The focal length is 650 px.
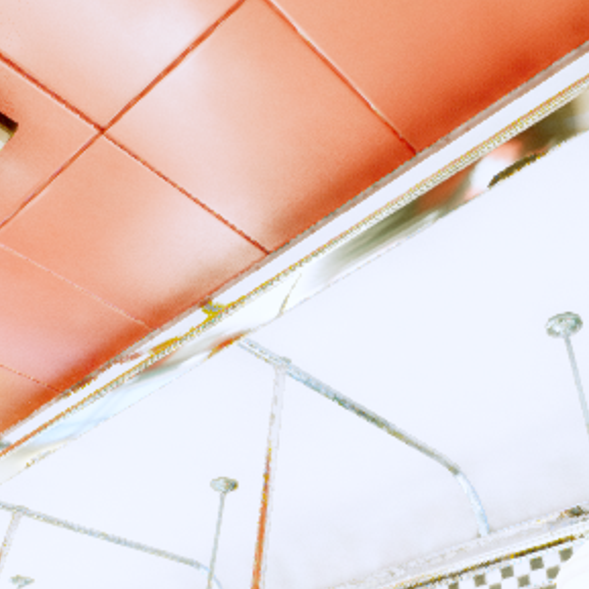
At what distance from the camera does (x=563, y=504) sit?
116 inches

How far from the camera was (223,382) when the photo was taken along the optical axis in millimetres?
2843

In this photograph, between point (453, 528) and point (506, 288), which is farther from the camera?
point (453, 528)

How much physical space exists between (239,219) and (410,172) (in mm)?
642

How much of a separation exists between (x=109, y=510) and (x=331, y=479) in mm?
1260

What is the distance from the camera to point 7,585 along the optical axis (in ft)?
15.8

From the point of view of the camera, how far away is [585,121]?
5.35 ft

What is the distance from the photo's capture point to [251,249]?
2397 millimetres

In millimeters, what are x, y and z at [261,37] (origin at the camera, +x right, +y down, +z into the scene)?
(-68, -690, 1805)

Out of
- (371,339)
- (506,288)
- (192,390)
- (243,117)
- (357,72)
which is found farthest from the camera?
(192,390)

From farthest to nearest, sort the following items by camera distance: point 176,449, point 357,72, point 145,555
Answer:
point 145,555
point 176,449
point 357,72

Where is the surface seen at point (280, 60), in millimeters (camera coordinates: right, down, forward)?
(-21, -647, 1846)

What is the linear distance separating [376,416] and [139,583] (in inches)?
105

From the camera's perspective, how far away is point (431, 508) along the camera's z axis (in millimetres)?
3446

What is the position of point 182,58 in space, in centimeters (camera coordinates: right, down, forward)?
(-28, -65, 188)

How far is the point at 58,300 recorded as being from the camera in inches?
106

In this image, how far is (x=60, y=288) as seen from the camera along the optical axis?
265 centimetres

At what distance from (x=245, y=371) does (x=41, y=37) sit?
4.63ft

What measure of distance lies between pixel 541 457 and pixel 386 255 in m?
1.54

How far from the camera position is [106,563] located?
4461mm

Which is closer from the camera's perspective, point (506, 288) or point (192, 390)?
point (506, 288)

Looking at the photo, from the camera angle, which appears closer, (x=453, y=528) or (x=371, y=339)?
(x=371, y=339)

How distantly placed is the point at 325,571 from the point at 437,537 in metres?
0.82
